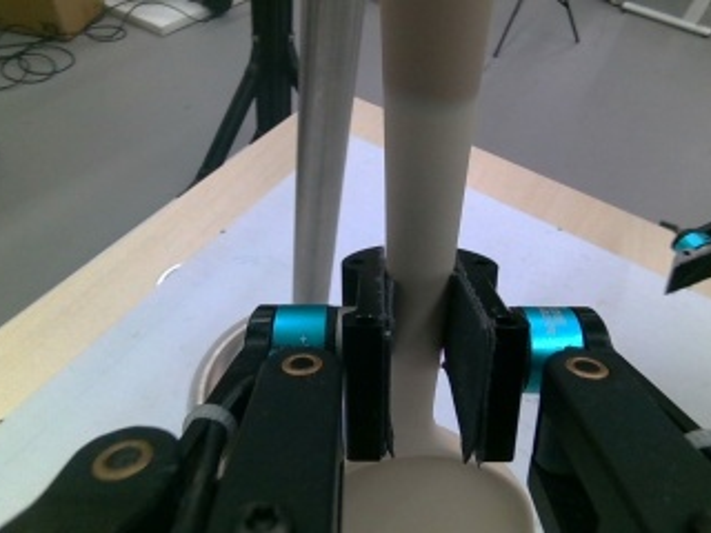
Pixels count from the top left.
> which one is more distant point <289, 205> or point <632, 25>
point <632, 25>
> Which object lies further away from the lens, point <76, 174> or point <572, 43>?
point <572, 43>
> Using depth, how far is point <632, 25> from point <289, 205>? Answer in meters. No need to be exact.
approximately 3.0m
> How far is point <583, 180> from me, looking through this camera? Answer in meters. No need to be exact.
approximately 1.6m
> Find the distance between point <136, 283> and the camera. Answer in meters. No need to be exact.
approximately 0.4m
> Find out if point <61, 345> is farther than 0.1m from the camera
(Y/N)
Y
